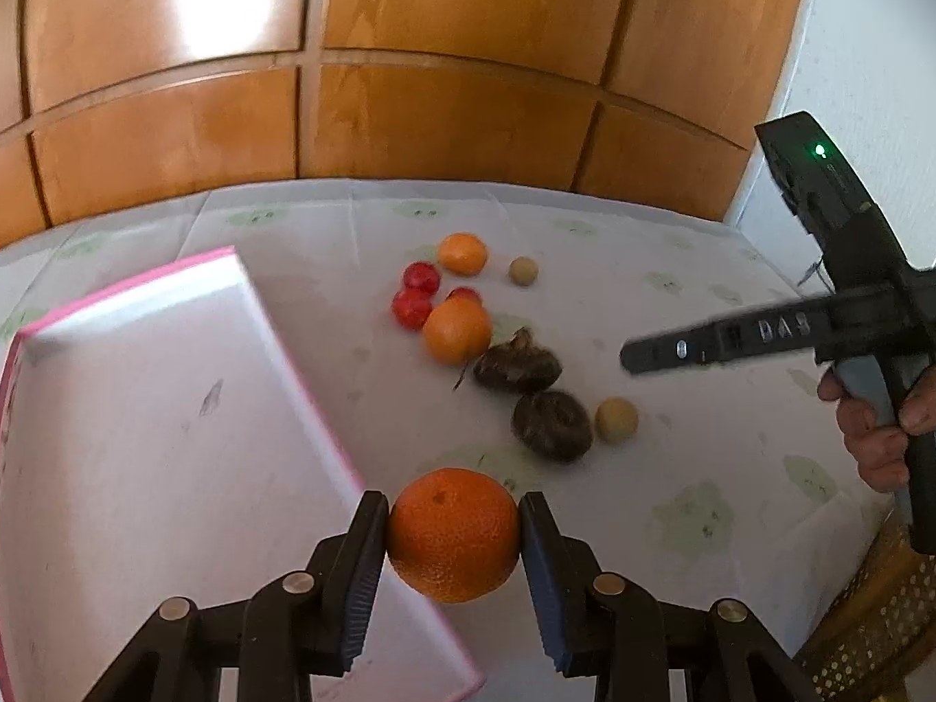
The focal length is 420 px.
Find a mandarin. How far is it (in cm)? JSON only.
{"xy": [462, 253], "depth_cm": 31.7}
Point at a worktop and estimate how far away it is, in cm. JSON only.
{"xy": [695, 416], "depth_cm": 26.5}
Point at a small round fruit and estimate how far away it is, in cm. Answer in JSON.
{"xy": [524, 270], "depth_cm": 33.0}
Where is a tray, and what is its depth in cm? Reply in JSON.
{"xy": [132, 435], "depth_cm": 17.7}
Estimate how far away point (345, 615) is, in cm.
6.9
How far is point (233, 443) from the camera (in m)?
0.189
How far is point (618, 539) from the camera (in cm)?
19.1
